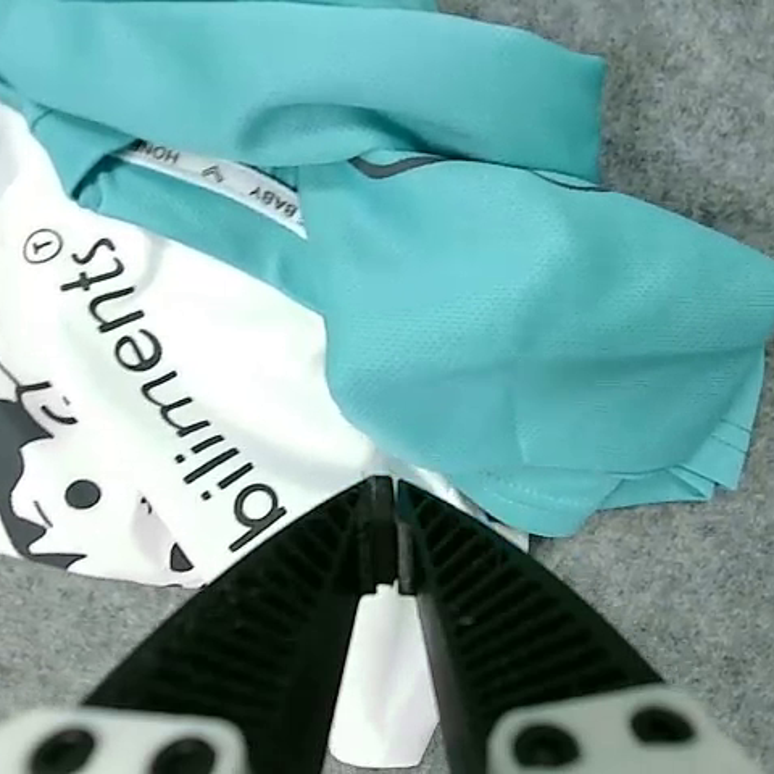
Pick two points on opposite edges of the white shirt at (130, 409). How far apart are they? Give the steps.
Physical size ≈ 10.2 cm
Edge pixels: (31, 557), (227, 266)
Size in the image = sqrt((227 - 31)^2 + (557 - 266)^2) = 351 px
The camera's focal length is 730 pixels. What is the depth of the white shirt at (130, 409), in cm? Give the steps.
Depth = focal length * physical size / size in the image = 730 * 10.2 / 351 = 21.2 cm
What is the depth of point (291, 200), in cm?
20.6
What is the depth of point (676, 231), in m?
0.18
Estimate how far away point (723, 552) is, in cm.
25.1
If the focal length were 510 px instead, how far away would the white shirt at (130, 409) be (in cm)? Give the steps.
Depth = focal length * physical size / size in the image = 510 * 10.2 / 351 = 14.8 cm
